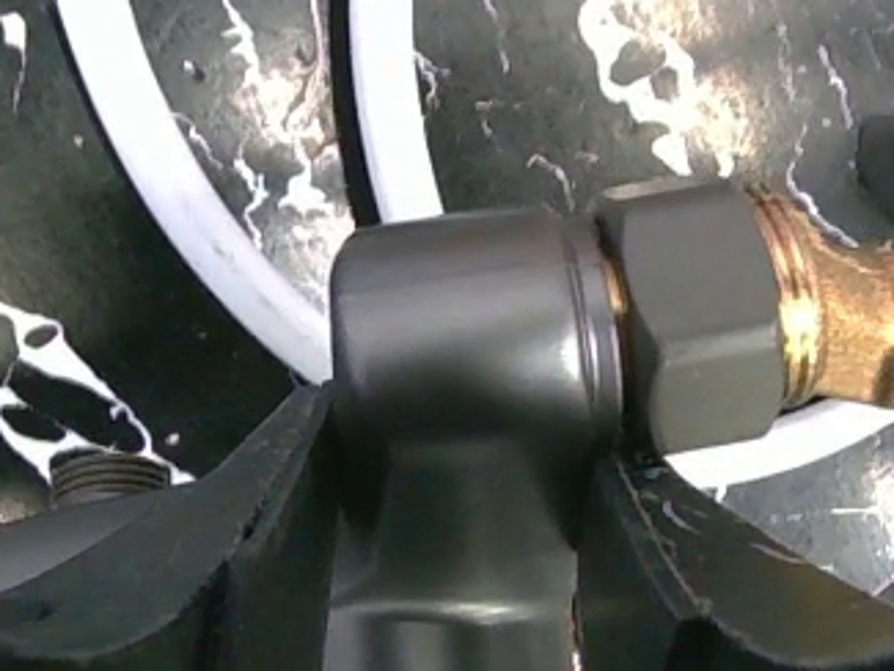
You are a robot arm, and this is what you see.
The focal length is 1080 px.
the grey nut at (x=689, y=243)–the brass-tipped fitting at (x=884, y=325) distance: 26mm
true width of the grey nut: 15mm
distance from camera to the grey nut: 107mm
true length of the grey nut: 27mm
